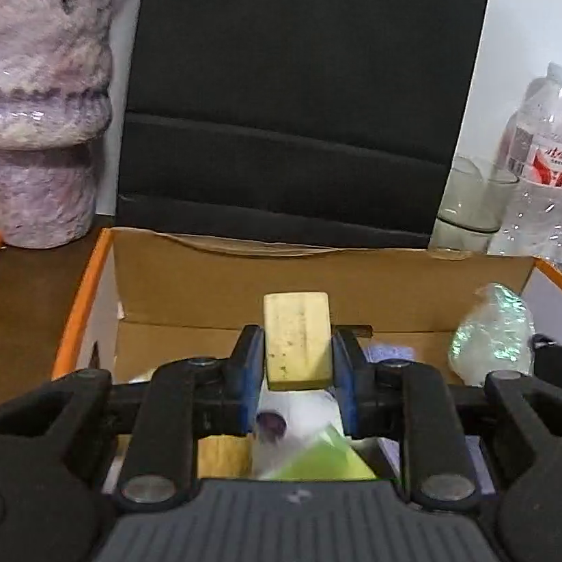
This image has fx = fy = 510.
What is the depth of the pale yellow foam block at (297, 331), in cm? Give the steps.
Real span: about 2.7 cm
Endpoints: (297, 292), (297, 390)
Apparent span = 390 - 292 = 98 px
Depth = focal length * real span / apparent span = 510 * 2.7 / 98 = 14.1 cm
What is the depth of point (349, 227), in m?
0.41
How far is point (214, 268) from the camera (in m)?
0.33
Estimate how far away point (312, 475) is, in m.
0.18
